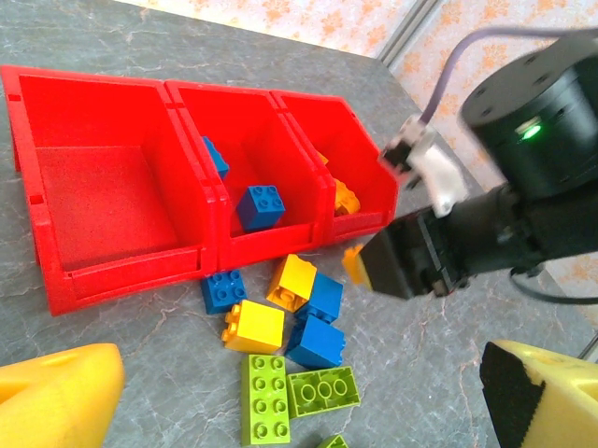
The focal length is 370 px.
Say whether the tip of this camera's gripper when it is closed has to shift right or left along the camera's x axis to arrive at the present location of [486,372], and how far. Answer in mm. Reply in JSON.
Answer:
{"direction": "right", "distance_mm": 46}

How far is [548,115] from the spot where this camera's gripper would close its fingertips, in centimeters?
17.2

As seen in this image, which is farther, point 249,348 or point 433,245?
point 249,348

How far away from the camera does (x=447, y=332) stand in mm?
443

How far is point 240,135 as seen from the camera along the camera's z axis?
1.438 ft

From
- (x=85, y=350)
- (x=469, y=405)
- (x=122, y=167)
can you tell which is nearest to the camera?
(x=85, y=350)

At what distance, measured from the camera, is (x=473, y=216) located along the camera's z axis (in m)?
0.257

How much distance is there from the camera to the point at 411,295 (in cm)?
28.5

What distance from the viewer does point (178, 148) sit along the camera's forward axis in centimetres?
30.7

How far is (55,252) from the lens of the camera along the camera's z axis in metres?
0.227

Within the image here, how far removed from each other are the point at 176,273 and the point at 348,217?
0.652ft

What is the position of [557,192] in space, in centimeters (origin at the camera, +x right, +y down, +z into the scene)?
(14.4, -1.8, 19.9)

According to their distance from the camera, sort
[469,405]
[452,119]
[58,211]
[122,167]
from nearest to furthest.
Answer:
[58,211] → [122,167] → [469,405] → [452,119]

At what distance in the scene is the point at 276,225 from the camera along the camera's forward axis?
40.4 cm

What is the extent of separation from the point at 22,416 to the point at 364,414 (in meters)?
0.320

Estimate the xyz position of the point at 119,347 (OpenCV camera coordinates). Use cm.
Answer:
(-12.9, 9.1, 26.9)

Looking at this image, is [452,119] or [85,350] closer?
[85,350]

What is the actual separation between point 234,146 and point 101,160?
0.152m

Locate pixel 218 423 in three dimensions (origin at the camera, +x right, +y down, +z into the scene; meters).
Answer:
(-0.057, 0.148, 0.272)

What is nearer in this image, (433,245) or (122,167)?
(433,245)

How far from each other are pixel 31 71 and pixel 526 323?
25.69 inches

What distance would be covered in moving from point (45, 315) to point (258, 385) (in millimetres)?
162

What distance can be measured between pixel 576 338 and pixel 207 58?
0.713 m

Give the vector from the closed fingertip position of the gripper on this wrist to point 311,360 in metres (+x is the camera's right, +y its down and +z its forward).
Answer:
(0.014, 0.082, 0.222)

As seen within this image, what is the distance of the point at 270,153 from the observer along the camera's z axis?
0.405 meters

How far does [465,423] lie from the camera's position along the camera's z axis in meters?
0.379

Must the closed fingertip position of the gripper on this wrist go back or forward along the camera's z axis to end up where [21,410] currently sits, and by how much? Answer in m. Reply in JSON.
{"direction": "back", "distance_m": 0.029}
